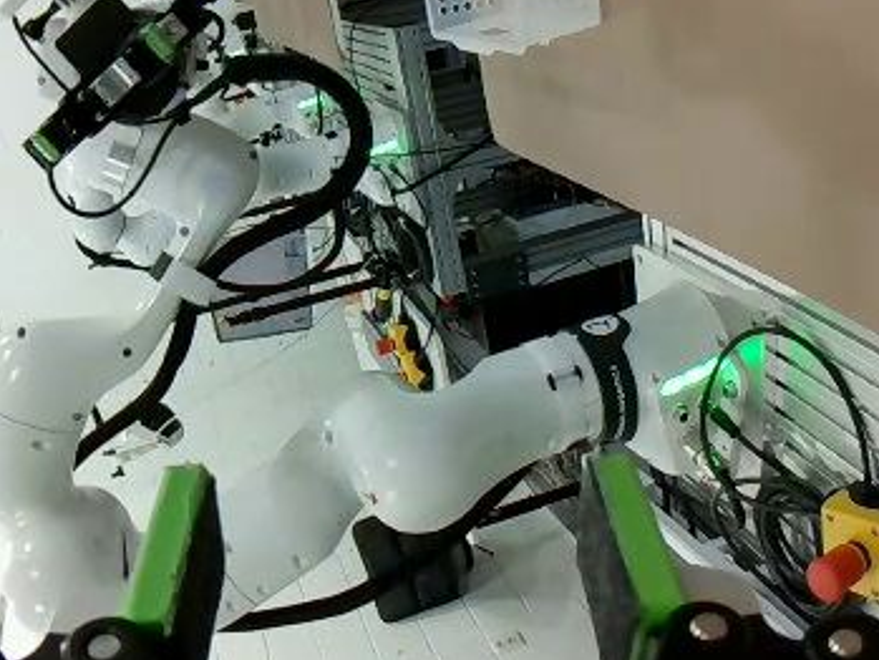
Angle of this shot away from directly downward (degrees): 77°
